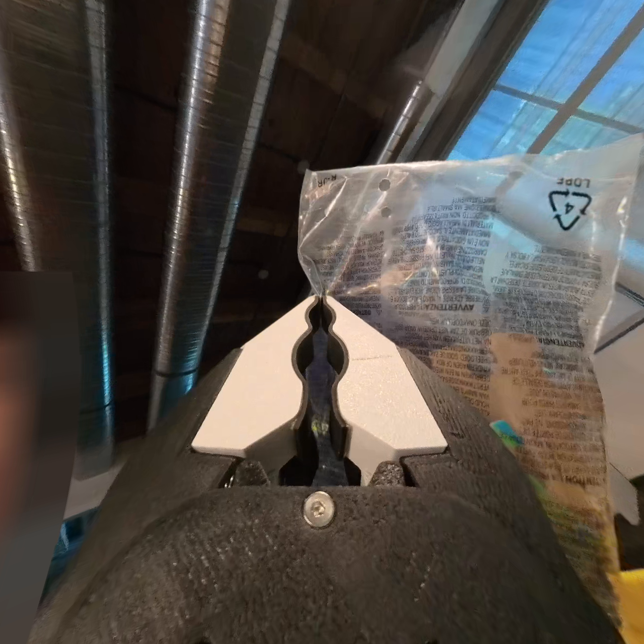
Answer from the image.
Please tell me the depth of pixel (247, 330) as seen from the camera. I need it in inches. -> 153.3 inches
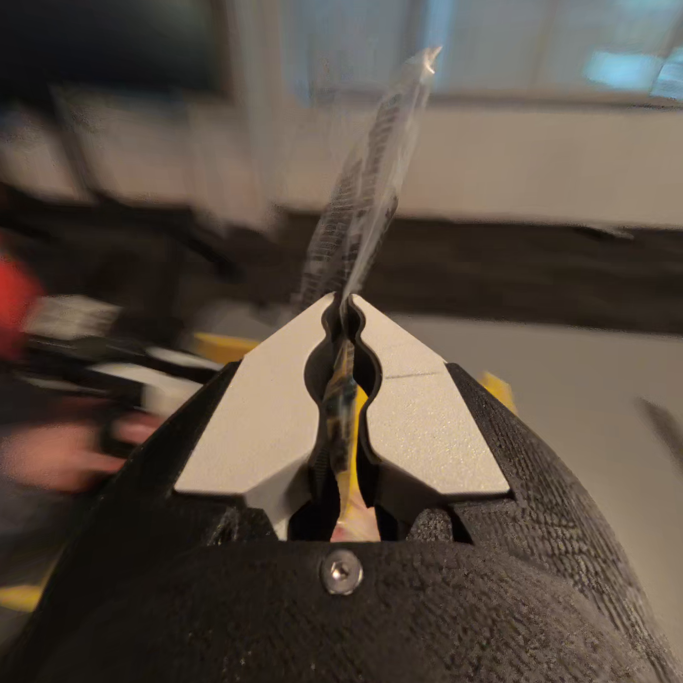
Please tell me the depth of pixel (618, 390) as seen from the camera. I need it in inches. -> 16.9 inches
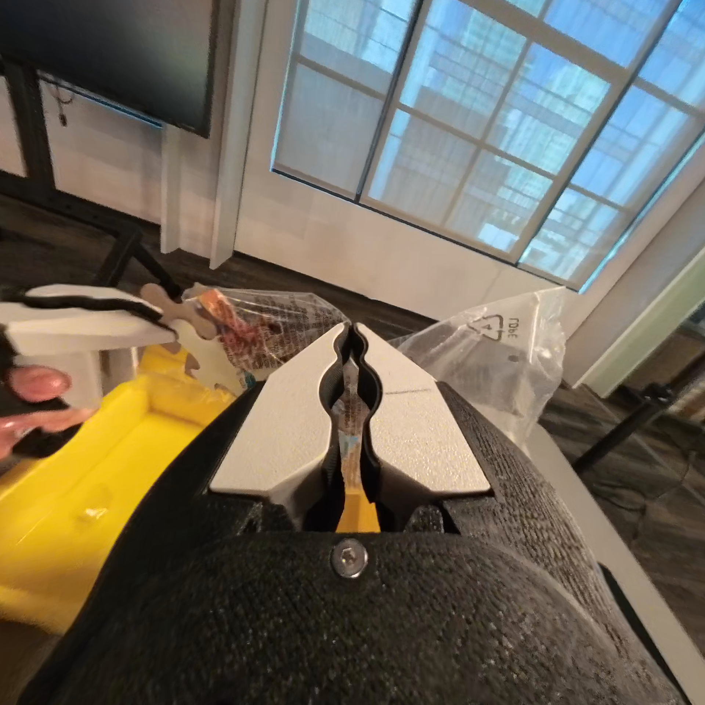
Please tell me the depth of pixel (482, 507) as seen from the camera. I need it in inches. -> 2.4 inches
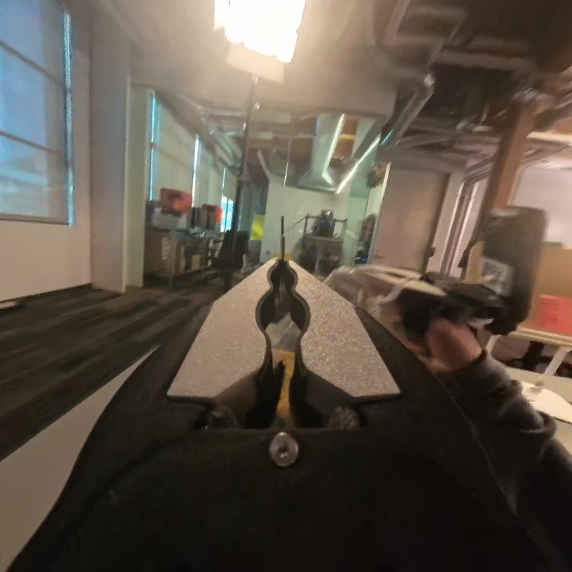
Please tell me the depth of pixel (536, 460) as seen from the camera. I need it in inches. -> 8.4 inches
